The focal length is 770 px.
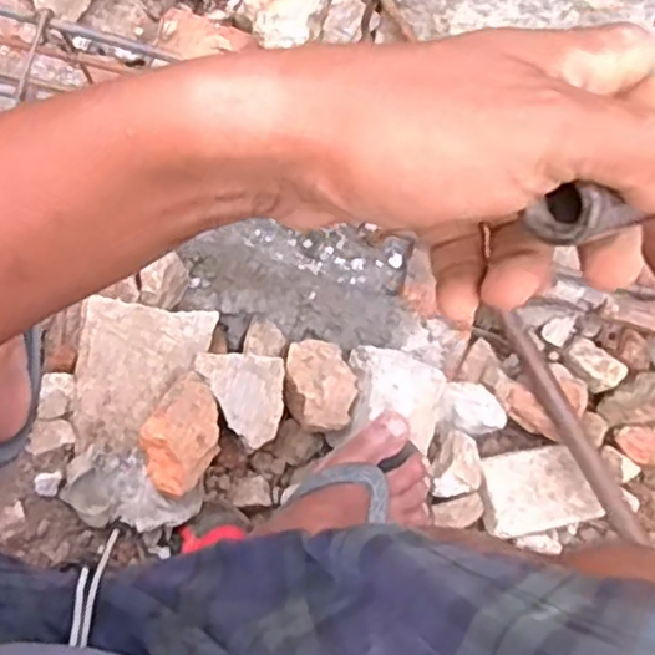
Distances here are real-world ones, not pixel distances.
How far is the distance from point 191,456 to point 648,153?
0.517m

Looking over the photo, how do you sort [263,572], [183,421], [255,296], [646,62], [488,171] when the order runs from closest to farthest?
[488,171], [646,62], [263,572], [183,421], [255,296]

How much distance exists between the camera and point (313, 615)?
39.4cm

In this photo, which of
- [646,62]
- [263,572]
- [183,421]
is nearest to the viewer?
[646,62]

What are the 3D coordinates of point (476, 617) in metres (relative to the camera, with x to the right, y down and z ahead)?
(0.053, 0.105, 0.320)

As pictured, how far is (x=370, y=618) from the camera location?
0.366 metres

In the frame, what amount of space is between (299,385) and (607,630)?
0.463m

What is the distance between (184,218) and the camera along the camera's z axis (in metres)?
0.224

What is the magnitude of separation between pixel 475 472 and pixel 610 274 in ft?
1.768

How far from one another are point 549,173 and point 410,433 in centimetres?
54.4

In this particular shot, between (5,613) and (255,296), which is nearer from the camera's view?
(5,613)

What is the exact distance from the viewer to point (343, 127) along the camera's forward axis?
0.193 m

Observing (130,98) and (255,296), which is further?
(255,296)

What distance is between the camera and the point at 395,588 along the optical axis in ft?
1.168

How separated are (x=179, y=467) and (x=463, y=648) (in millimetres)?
379

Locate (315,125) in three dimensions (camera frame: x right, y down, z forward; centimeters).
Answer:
(-0.3, -5.2, 19.5)

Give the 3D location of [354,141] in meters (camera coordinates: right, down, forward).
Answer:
(0.007, -0.047, 0.194)

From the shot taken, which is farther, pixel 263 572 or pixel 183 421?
pixel 183 421

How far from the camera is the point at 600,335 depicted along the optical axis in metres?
0.869

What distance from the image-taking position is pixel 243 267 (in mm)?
769

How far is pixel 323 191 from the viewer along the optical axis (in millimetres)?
205

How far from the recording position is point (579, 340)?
84.7 cm
